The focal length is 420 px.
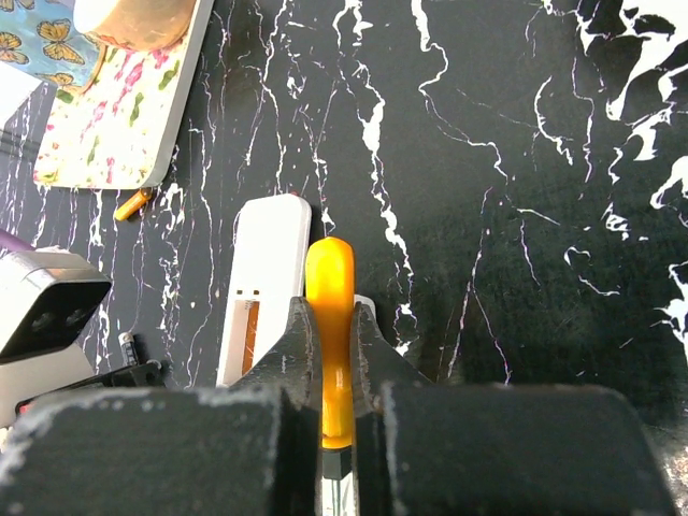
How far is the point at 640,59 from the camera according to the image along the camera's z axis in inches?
6.06

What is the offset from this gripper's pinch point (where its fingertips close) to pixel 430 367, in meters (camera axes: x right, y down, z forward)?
(0.037, 0.025, 0.030)

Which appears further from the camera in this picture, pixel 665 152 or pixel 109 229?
pixel 109 229

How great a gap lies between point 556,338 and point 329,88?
0.606 ft

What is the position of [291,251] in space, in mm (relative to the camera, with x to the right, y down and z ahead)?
(-30, -6, 221)

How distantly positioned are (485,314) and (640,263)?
0.183 feet

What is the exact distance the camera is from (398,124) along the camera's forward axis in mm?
214

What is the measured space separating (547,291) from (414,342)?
0.059 m

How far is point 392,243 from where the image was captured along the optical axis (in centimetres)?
20.2

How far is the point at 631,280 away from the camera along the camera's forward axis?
0.142 meters

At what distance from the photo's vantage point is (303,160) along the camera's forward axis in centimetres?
25.1

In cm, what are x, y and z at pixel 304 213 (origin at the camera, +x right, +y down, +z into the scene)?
(-2.3, -2.6, 22.7)

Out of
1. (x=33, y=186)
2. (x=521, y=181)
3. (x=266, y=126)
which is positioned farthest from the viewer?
(x=33, y=186)

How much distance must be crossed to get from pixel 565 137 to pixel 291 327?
130 millimetres

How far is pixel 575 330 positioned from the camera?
0.489ft

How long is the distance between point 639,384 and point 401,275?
9.8 cm

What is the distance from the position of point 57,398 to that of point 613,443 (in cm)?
4.5

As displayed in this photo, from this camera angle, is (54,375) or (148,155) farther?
(148,155)

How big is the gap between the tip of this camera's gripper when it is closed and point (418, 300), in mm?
51

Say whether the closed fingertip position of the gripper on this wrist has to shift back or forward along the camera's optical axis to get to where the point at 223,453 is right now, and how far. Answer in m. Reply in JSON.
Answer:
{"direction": "back", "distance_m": 0.115}

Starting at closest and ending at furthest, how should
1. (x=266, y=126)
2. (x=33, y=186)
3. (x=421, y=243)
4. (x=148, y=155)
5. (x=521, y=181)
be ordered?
(x=521, y=181) → (x=421, y=243) → (x=266, y=126) → (x=148, y=155) → (x=33, y=186)

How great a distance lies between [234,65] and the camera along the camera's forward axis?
31.7cm

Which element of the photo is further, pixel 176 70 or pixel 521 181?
pixel 176 70

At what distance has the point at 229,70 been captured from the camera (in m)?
0.320

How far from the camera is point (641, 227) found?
5.65 inches

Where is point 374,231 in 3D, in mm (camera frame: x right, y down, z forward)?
(13, -15, 210)

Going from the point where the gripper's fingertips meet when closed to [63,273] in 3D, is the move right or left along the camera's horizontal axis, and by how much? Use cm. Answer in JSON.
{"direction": "left", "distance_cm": 12.0}
